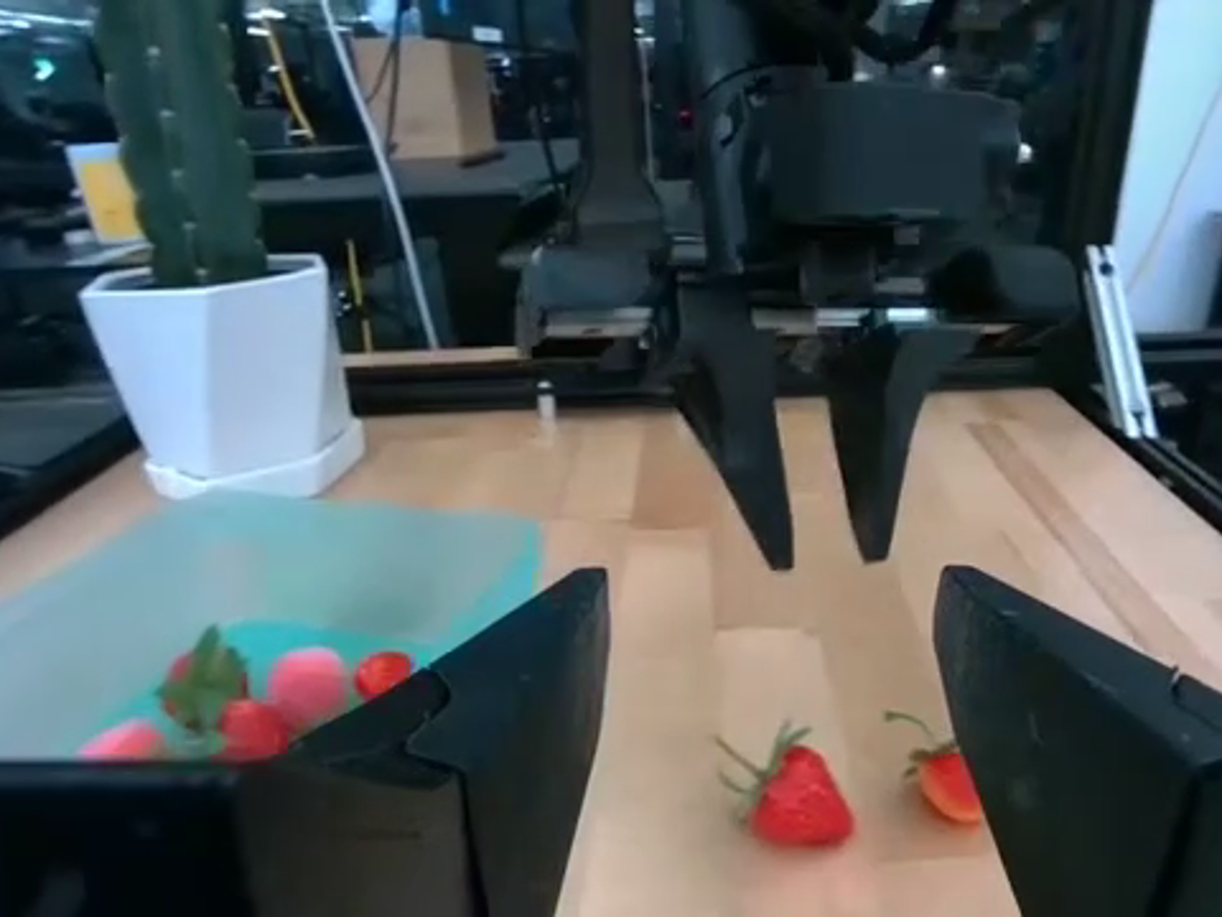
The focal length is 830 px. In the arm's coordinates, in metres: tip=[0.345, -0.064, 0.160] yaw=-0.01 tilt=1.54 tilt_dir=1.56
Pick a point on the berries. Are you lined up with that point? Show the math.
Berries: pixel (800, 790)
Going straight down, the gripper lands: below the picture
Error right in the picture: about 0.020 m
Error up in the picture: about 0.118 m
Picture right, in the arm's axes = (cos(yaw), sin(yaw)) = (cos(-0.01), sin(-0.01)) = (1.000, -0.010)
Picture up, in the arm's axes = (-sin(yaw), cos(yaw)) = (0.010, 1.000)
Move = error right * picture right + error up * picture up = 0.020 * (1.000, -0.010) + 0.118 * (0.010, 1.000) = (0.021, 0.118) m
Goal = tip + move = (0.345, -0.064) + (0.021, 0.118) = (0.366, 0.054) m
Distance to move = sqrt(0.021^2 + 0.118^2) = 0.120 m
Lined up (within 0.02 m)? 0.120 >= 0.02, so no
